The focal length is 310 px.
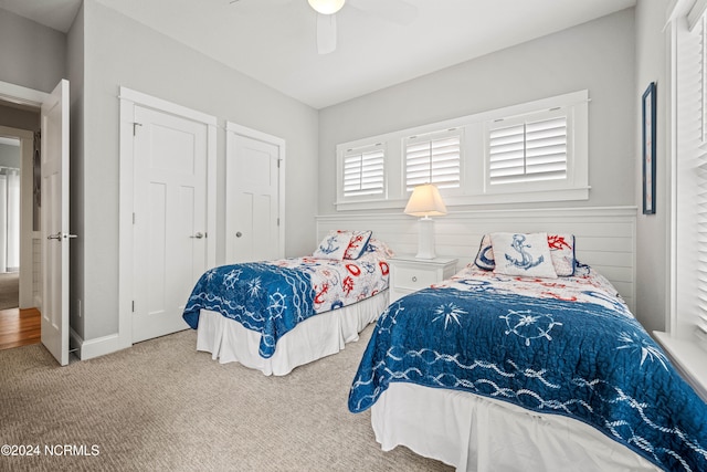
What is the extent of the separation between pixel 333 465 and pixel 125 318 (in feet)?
7.57

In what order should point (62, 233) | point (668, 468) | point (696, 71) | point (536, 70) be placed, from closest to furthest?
point (668, 468) → point (696, 71) → point (62, 233) → point (536, 70)

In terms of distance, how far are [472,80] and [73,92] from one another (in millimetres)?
3685

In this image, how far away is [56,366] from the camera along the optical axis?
233 centimetres

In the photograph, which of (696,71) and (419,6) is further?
(419,6)

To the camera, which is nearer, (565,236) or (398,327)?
(398,327)

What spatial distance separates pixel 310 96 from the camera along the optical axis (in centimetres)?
418

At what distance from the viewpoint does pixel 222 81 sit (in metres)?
3.43

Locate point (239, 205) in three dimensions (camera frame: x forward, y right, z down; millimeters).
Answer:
(3602, -1316, -356)

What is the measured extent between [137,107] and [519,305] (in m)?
3.31

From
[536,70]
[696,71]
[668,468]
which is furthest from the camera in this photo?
[536,70]

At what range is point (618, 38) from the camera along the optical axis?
2537 millimetres

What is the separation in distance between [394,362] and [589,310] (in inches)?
33.3

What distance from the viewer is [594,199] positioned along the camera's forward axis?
2646 mm

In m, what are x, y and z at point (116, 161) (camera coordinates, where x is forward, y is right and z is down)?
(2.64, -2.00, -0.63)

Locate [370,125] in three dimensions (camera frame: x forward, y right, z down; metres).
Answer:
(4.04, 0.22, -1.43)

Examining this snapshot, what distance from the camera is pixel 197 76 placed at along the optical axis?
10.5 feet

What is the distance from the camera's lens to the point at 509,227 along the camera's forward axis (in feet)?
9.81

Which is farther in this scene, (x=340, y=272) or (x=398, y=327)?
(x=340, y=272)

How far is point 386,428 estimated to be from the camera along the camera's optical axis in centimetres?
143

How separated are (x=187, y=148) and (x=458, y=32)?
280 centimetres

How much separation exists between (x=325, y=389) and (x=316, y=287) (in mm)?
729

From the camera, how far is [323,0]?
6.60ft
